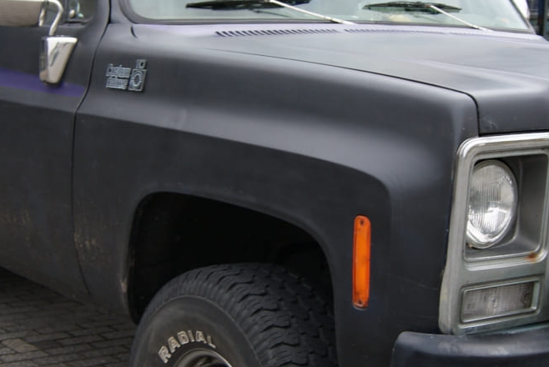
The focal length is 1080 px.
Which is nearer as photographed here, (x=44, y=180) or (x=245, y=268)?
(x=245, y=268)

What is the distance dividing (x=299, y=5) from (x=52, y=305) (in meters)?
2.91

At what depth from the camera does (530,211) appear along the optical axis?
258 cm

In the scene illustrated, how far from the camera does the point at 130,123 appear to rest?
11.0 feet

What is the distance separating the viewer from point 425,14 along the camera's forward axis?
13.1 feet

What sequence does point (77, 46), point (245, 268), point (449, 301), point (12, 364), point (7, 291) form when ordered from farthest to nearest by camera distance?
1. point (7, 291)
2. point (12, 364)
3. point (77, 46)
4. point (245, 268)
5. point (449, 301)

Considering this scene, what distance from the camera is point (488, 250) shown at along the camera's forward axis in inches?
100

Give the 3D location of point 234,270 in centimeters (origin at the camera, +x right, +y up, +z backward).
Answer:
(-11, -24, -304)

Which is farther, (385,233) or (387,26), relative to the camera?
(387,26)

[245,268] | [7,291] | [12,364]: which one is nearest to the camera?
[245,268]

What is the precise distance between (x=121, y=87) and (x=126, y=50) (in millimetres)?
123

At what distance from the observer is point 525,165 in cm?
260

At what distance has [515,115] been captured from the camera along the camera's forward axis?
251cm

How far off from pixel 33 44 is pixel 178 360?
54.9 inches

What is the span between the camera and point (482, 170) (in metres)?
2.51

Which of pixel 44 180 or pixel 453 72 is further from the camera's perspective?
pixel 44 180

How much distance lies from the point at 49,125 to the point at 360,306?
1603 mm

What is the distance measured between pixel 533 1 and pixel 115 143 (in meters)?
18.0

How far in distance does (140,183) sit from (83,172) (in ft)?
1.13

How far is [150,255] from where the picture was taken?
3.48 metres

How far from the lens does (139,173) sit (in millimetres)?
3287

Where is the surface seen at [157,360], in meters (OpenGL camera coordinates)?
(-0.35, -0.52, -3.22)

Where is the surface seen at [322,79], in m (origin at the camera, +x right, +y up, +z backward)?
(0.12, 0.27, -2.79)
